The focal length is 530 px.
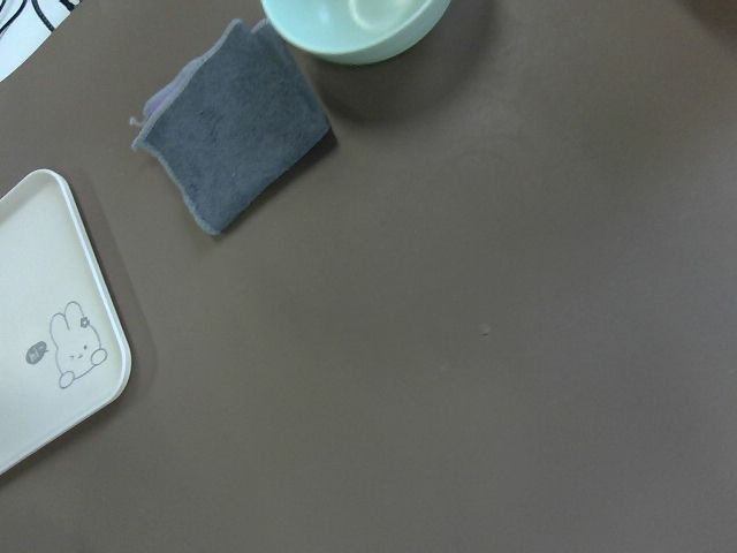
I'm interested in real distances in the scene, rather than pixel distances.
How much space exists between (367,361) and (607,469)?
151mm

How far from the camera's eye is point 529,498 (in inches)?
11.95

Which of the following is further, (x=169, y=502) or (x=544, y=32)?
(x=169, y=502)

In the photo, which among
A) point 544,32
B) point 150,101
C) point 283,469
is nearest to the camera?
point 544,32

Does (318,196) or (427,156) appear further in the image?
(318,196)

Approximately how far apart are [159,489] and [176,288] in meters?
0.152

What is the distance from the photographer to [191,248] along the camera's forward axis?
1.350 ft

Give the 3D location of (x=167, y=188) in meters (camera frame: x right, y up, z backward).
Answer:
(-0.162, 0.069, -0.426)

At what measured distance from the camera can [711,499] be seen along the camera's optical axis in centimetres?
27.0

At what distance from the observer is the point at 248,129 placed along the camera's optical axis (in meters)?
0.390

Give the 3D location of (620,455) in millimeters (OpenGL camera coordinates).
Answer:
(135, -98, -288)

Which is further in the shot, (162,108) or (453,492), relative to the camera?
(162,108)

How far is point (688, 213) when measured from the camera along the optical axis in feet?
0.939

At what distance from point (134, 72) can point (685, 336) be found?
45.4 cm

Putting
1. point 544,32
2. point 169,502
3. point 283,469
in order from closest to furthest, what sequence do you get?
point 544,32 → point 283,469 → point 169,502

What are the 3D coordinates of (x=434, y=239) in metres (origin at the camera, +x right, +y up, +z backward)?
(0.041, 0.023, -0.338)

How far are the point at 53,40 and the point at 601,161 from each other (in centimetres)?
49.5

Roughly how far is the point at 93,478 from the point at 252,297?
207mm

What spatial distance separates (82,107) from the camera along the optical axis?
1.550 feet

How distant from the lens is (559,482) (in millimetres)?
298

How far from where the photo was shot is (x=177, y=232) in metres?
0.418

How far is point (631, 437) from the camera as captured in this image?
287 millimetres

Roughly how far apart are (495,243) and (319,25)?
190 millimetres
